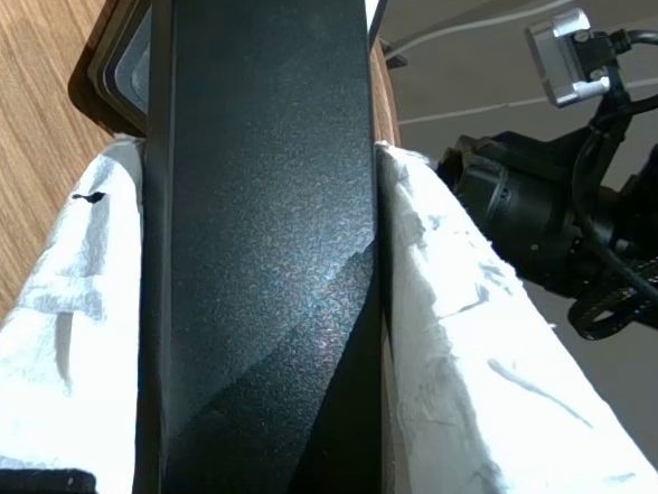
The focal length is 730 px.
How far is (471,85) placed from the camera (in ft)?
3.539

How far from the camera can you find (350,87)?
4.33 inches

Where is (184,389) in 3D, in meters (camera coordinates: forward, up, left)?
(0.092, -0.018, 0.018)

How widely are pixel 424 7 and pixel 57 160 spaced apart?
62.9 centimetres

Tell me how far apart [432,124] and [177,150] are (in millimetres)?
1120

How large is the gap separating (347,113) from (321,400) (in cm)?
4.1

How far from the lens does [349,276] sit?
0.103 metres

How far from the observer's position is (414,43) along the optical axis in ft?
3.098

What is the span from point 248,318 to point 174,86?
35 millimetres

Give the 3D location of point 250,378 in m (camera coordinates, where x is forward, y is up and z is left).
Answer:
(0.095, -0.017, 0.010)

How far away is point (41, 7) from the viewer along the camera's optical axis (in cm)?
31.8

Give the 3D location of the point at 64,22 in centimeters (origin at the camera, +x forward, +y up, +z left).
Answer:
(32.7, 10.7, 12.5)

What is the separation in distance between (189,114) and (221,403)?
0.132 feet

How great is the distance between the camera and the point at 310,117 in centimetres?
10.7

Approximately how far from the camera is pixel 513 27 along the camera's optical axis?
90.7 cm

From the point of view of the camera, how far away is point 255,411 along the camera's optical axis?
9.4 centimetres

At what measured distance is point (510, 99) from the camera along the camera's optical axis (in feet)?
3.684
